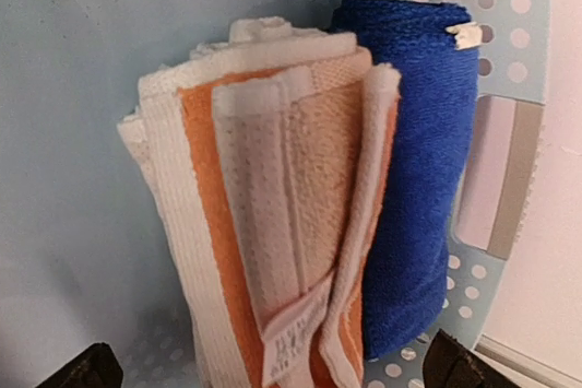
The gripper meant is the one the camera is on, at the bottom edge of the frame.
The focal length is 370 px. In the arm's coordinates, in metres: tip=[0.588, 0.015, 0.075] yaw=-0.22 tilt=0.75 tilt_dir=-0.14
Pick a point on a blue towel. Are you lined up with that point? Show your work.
Blue towel: pixel (405, 34)
Spot straight below the gripper: (251, 351)
Offset right in the picture ≈ 0.064 m
Offset up in the picture ≈ 0.086 m
Picture right, in the arm's axes = (cos(yaw), sin(yaw)) = (cos(-0.22), sin(-0.22)) = (0.976, -0.218)
Picture up, in the arm's axes = (-sin(yaw), cos(yaw)) = (0.218, 0.976)
Move = offset right * picture right + offset up * picture up = 0.064 * (0.976, -0.218) + 0.086 * (0.218, 0.976) = (0.081, 0.070) m
Target = tip + move = (0.588, 0.015) + (0.081, 0.070) = (0.669, 0.085) m
Distance to move = sqrt(0.081^2 + 0.070^2) = 0.107 m
Lined up (within 0.02 m)? 0.107 >= 0.02, so no
